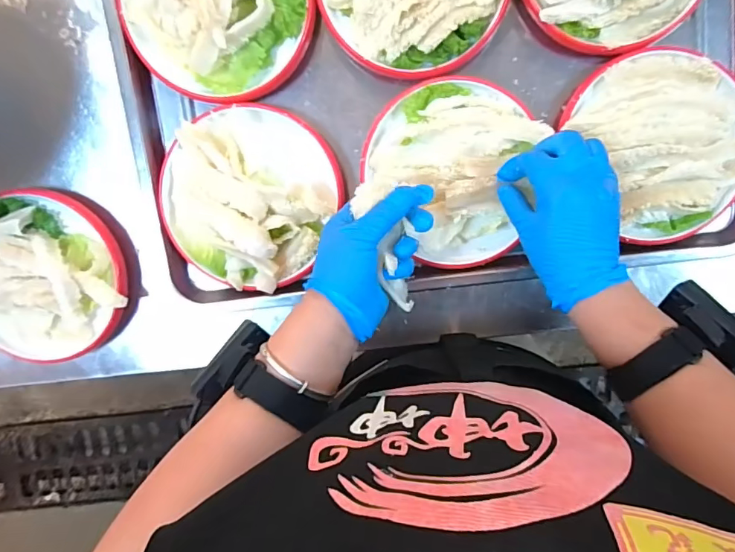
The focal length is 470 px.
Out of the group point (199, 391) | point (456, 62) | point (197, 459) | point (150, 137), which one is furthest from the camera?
point (150, 137)

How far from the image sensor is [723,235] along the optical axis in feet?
1.414

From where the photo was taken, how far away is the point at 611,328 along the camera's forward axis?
33.8cm

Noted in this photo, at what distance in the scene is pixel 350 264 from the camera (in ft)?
1.215

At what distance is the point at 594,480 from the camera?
0.643 feet

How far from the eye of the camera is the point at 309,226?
0.459 metres

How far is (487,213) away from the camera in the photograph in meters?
0.440

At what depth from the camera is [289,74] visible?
1.493 ft

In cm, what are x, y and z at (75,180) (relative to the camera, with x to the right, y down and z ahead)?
(-29.7, -9.8, 50.8)

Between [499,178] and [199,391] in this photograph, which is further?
[499,178]

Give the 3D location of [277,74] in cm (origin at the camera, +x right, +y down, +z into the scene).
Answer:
(-8.3, -18.9, 45.1)

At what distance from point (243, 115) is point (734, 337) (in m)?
0.448

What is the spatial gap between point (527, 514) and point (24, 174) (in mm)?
624

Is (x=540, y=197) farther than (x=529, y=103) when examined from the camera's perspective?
No

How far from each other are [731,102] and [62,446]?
1.737 meters

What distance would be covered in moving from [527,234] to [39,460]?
1595mm

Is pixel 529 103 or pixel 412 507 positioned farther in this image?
pixel 529 103

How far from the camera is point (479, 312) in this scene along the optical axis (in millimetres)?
477

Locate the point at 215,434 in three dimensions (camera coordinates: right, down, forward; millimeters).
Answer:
(-103, 108, 330)

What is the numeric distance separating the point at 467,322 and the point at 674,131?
25.6 cm

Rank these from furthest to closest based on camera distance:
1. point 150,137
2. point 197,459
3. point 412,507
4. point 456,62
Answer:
1. point 150,137
2. point 456,62
3. point 197,459
4. point 412,507

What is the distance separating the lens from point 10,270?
19.13 inches

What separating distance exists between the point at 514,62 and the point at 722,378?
0.320 m
